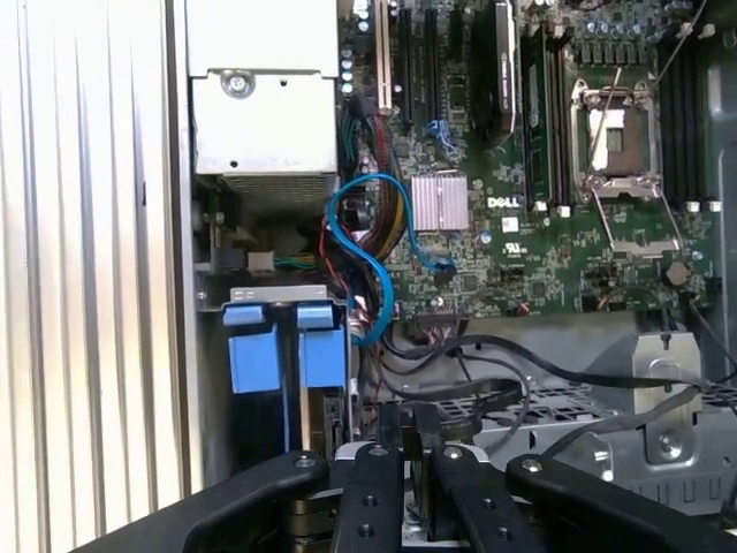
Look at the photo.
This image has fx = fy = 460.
- I'd like the distance from the camera to the spot at (x=709, y=398). Roughly is fine.
- 33 cm
- Find the distance between the spot at (x=448, y=368) and the camera. Roughly is fine.
- 37 cm
- Is the spot at (x=319, y=416) or is the spot at (x=131, y=377) the farther one from the camera?
- the spot at (x=131, y=377)
- What depth would a depth sensor at the camera report for the spot at (x=52, y=157)? Roughly is fine.
- 34 cm
- Okay, the spot at (x=373, y=235) versus the spot at (x=689, y=39): which one's closer to the camera?
- the spot at (x=373, y=235)
